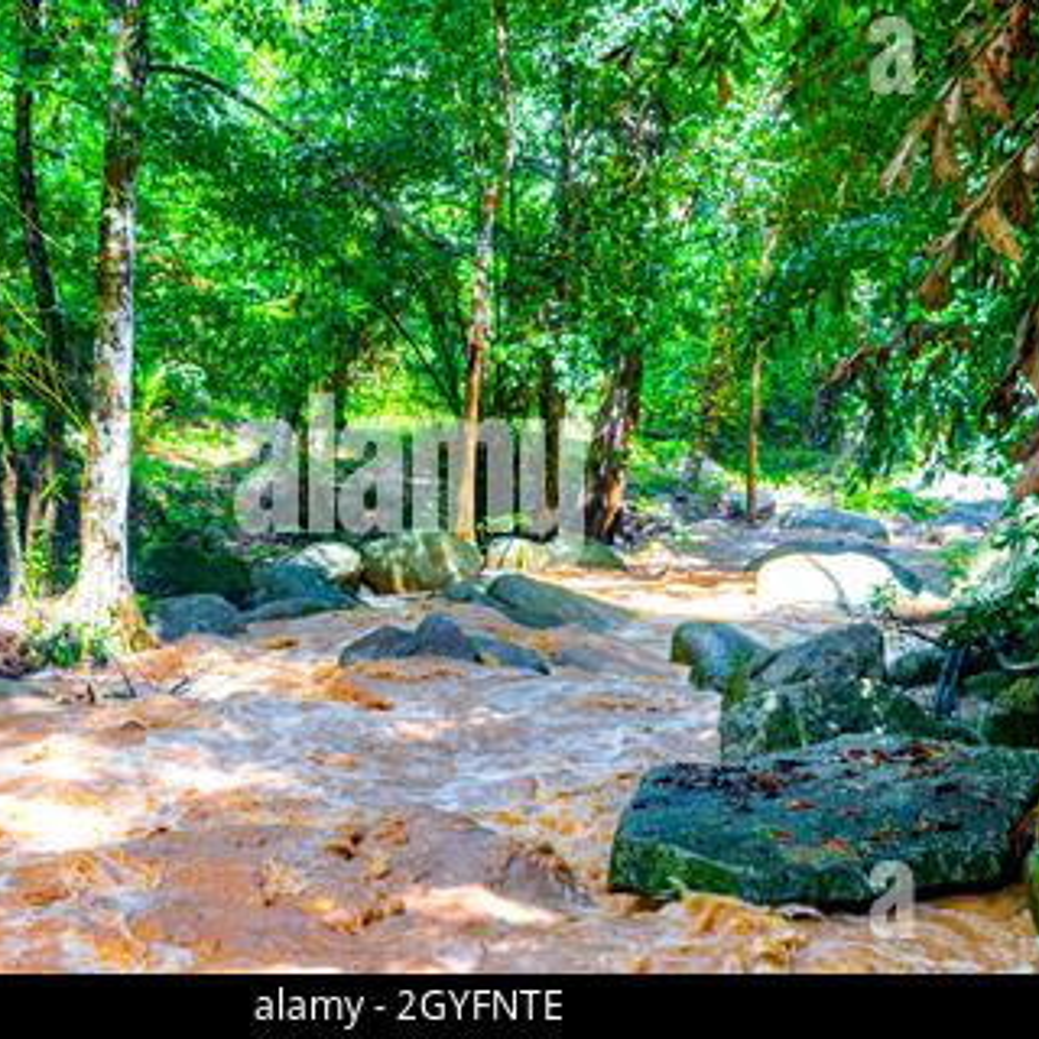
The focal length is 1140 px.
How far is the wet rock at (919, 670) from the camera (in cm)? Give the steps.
Opposite edges: (886, 672), (944, 662)
True size ≈ 36.4 cm
Size in the image = √((944 − 886)² + (672 − 662)²) = 59 px
Distance = focal length × true size ÷ size in the image = 1140 × 36.4 ÷ 59 = 703.3 cm
